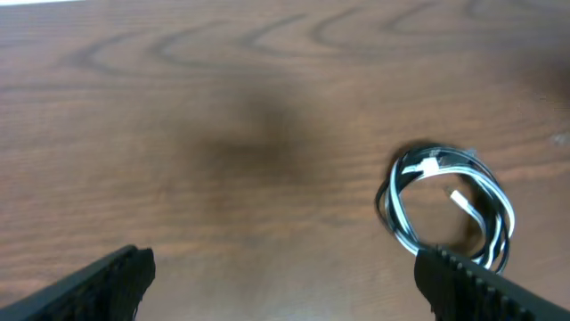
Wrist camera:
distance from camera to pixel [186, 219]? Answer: 28 cm
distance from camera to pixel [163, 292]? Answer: 26 cm
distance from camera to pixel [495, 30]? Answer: 41 cm
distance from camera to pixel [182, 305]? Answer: 26 cm
